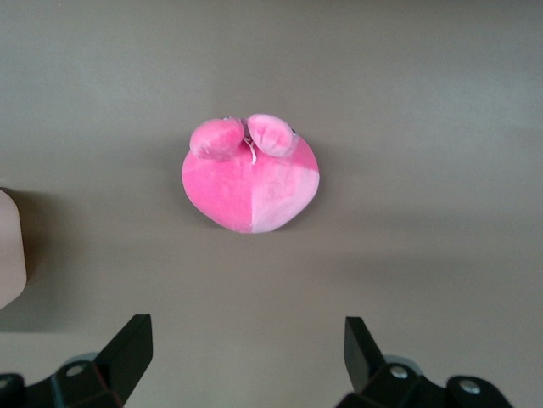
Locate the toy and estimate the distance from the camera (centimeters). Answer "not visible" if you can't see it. (x=251, y=173), 37.1 centimeters
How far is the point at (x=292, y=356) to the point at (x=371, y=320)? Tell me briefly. The point at (x=292, y=356) and the point at (x=371, y=320) sit about 15.4 centimeters from each other.
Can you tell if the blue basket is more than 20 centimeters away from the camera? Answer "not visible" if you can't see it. not visible
